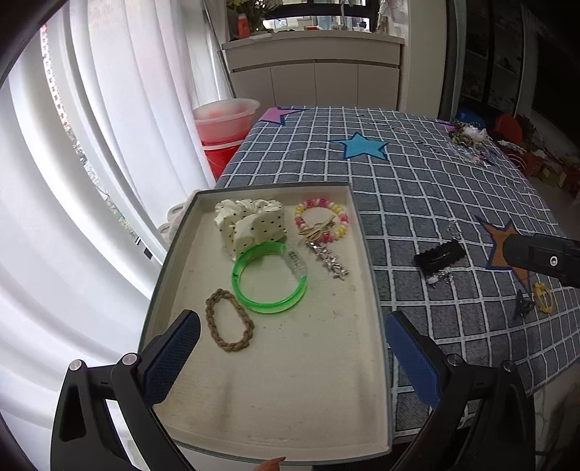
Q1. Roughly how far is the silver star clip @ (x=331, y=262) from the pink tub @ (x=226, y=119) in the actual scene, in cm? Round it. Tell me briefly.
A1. Looks like 97 cm.

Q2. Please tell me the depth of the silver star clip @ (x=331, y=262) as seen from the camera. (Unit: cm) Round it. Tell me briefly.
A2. Close to 23 cm.

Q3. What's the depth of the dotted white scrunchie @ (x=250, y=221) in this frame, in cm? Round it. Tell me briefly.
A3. Around 21 cm.

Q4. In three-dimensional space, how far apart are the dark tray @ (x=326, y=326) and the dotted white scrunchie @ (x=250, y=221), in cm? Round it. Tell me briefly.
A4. Roughly 12 cm in a straight line.

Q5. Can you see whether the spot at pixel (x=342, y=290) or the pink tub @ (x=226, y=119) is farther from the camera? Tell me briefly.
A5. The pink tub @ (x=226, y=119) is further away.

